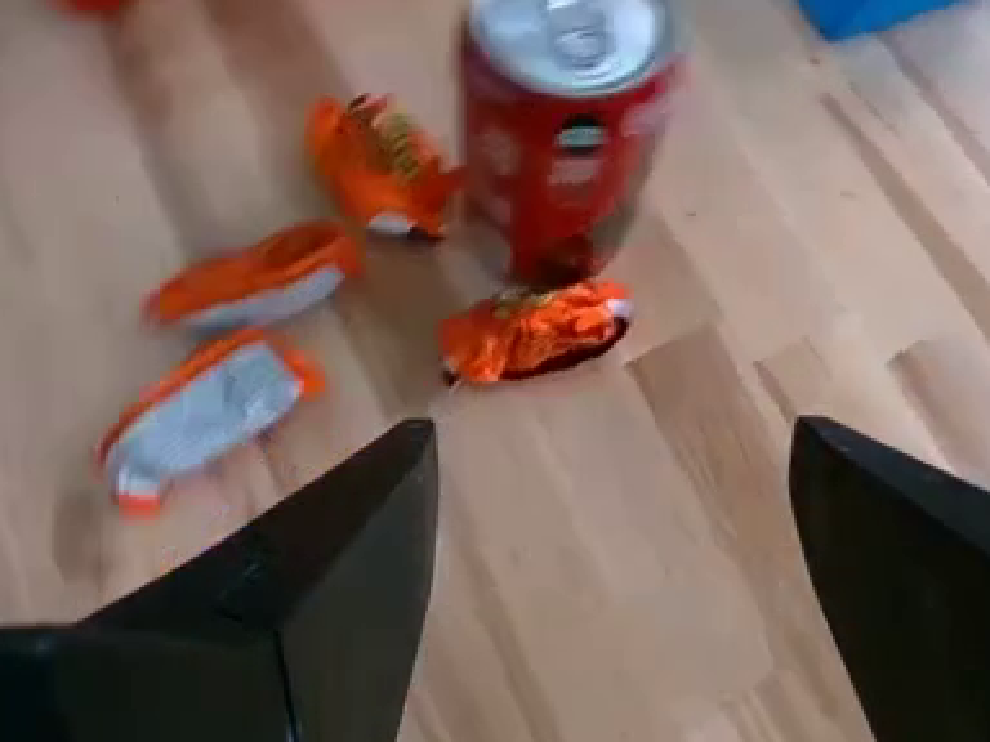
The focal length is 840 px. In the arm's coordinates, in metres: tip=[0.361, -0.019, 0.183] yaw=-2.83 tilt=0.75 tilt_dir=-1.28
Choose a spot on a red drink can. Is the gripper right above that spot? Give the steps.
Red drink can: at (571, 91)
Going straight down, the gripper lands at: (569, 577)
Error right in the image ≈ -0.004 m
Error up in the image ≈ 0.107 m
Image right, in the arm's axes = (cos(yaw), sin(yaw)) = (cos(-2.83), sin(-2.83)) = (-0.952, -0.307)
Image up, in the arm's axes = (-sin(yaw), cos(yaw)) = (0.307, -0.952)
Move = error right * image right + error up * image up = -0.004 * (-0.952, -0.307) + 0.107 * (0.307, -0.952) = (0.037, -0.101) m
Target = tip + move = (0.361, -0.019) + (0.037, -0.101) = (0.398, -0.120) m
Length of the move = sqrt(0.037^2 + (-0.101)^2) = 0.108 m
Lined up (within 0.02 m)? 0.108 >= 0.02, so no
